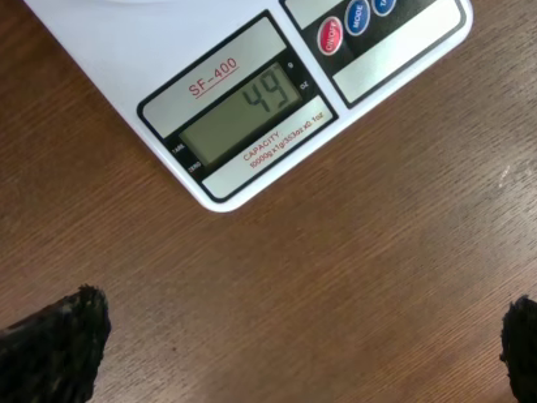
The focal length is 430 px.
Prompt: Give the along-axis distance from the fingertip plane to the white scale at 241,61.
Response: Close to 10.7 cm.

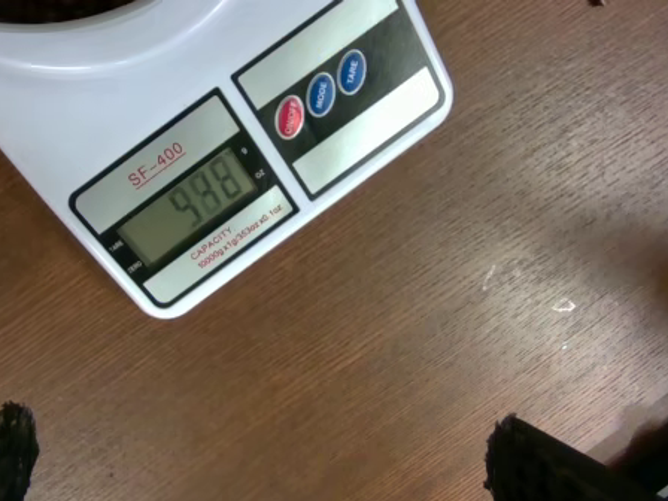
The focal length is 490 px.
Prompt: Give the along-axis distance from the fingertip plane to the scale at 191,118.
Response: Close to 10.9 cm.

